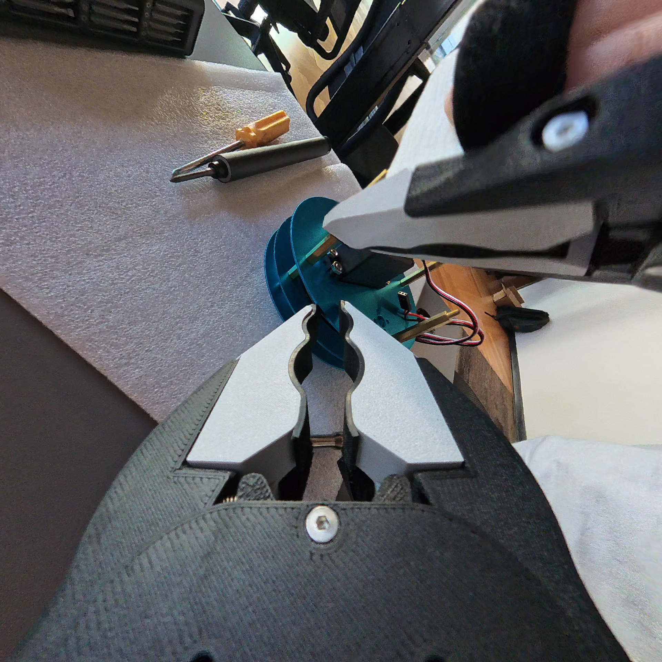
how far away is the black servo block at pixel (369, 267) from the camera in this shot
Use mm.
Its depth is about 156 millimetres.
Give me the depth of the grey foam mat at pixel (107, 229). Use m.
0.133 metres or so.
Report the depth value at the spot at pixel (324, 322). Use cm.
15.3 centimetres or so.
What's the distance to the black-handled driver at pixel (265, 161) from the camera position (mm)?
Somewhere near 208 millimetres.
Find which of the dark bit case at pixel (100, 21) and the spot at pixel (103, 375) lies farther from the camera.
The dark bit case at pixel (100, 21) is farther.
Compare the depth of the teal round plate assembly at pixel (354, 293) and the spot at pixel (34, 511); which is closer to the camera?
The spot at pixel (34, 511), by the look of it.
